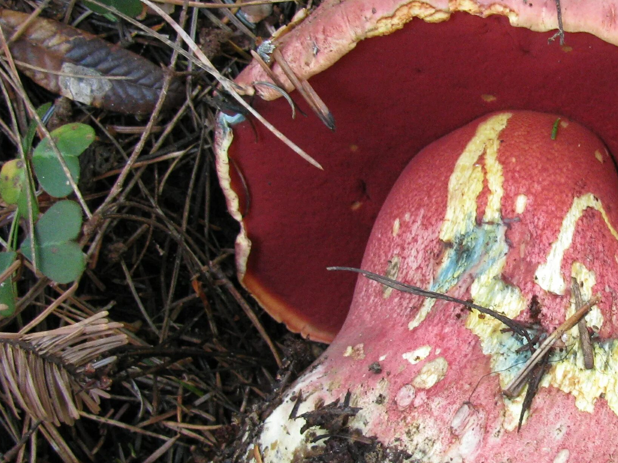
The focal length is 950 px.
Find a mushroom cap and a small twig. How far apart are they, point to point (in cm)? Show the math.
Mushroom cap: at (482, 68), depth: about 22.9 cm
Small twig: at (439, 295), depth: about 21.9 cm
Offset in the image plane: about 5.6 cm
Depth offset = 22.9 - 21.9 = 1.0 cm
Distance = sqrt(offset in the image plane^2 + depth offset^2) = sqrt(5.6^2 + 1.0^2) = 5.7 cm
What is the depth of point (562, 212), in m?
0.229
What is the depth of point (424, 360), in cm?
21.5
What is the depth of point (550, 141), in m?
0.241
